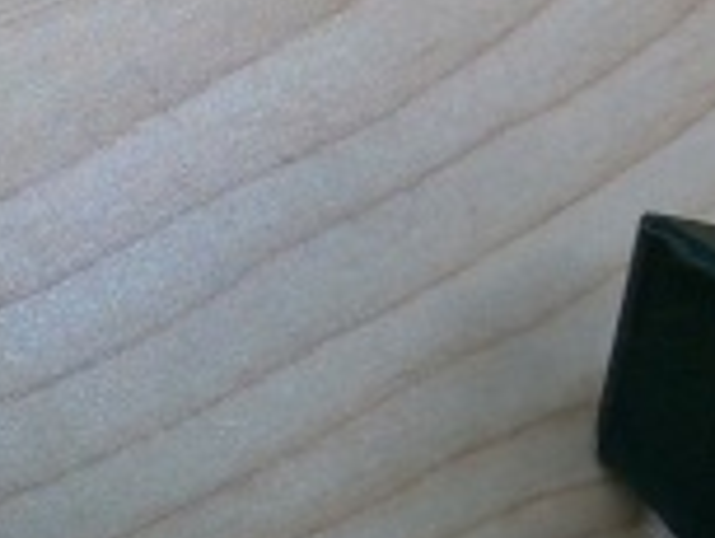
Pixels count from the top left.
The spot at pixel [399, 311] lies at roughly eleven centimetres from the camera.
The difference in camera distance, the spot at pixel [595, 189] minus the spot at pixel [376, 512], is two centimetres.
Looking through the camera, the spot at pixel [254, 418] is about ten centimetres away.
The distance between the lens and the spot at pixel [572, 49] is thirteen centimetres.
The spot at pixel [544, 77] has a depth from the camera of thirteen centimetres.
